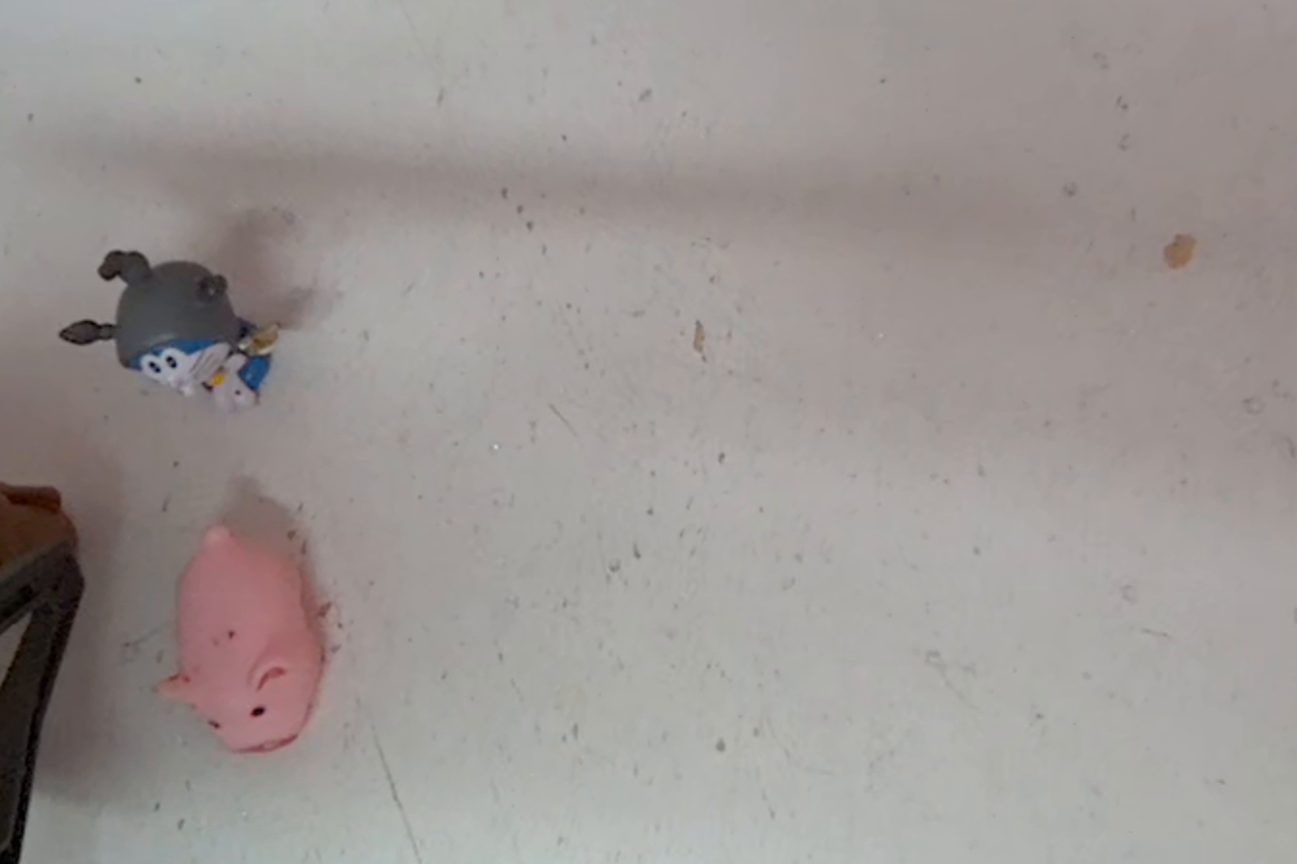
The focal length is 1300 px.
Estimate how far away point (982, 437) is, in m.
0.299
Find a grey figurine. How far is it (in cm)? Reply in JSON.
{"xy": [180, 335], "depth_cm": 31.8}
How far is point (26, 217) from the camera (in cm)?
38.2
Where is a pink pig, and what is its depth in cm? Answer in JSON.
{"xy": [244, 615], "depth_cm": 30.9}
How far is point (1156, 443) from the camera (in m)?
0.289
